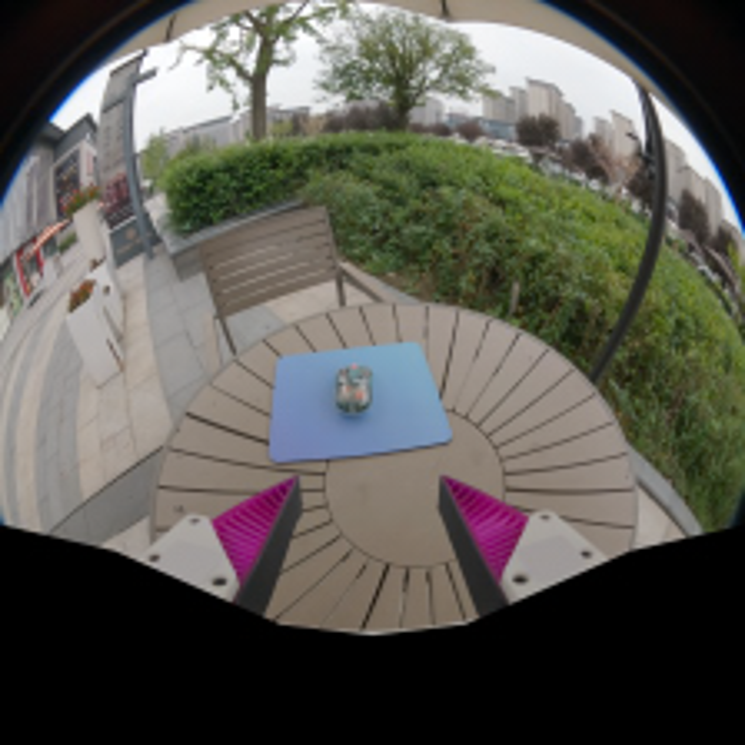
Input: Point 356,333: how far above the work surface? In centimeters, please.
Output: About 0.0 cm.
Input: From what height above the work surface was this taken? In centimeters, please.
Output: About 36.9 cm.
